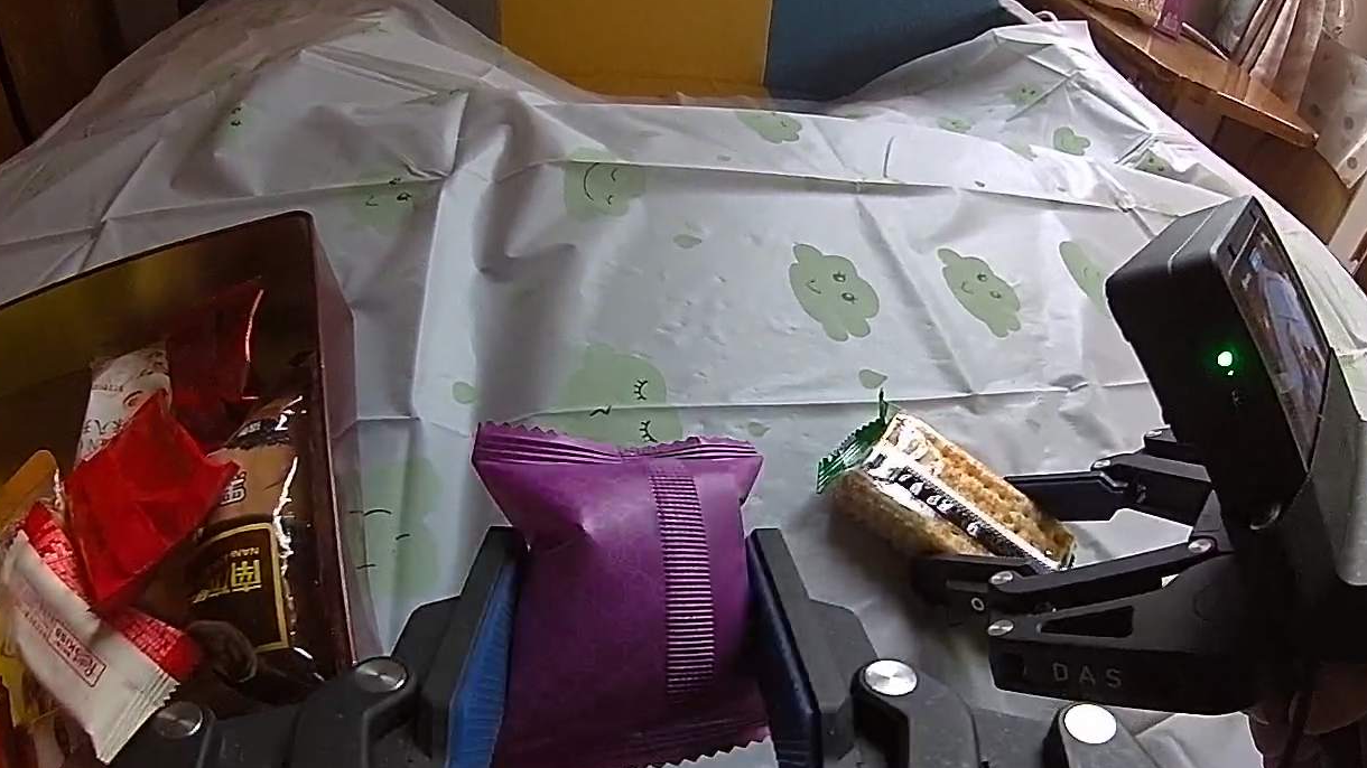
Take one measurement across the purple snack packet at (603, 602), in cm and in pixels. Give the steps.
Real size: about 3.6 cm
Opposite edges: (517, 603), (749, 602)
Size in the image = sqrt((749 - 517)^2 + (603 - 602)^2) = 232 px
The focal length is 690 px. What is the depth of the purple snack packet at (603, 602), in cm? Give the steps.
Distance = focal length * real size / size in the image = 690 * 3.6 / 232 = 10.7 cm
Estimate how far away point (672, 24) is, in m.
0.872
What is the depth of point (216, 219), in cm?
34.4
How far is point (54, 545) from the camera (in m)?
0.153
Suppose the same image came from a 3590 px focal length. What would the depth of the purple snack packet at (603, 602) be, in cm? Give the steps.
Distance = focal length * real size / size in the image = 3590 * 3.6 / 232 = 55.7 cm
